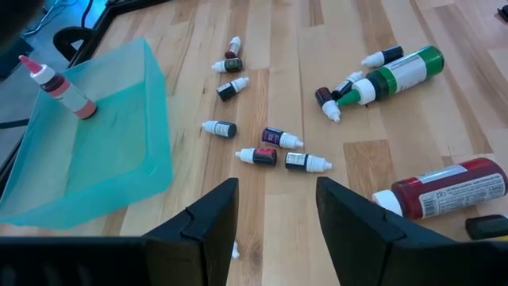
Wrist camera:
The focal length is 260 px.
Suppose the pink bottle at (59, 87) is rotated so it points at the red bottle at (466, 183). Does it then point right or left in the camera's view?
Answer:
right
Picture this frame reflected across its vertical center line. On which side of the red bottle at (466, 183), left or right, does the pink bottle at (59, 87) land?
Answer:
right
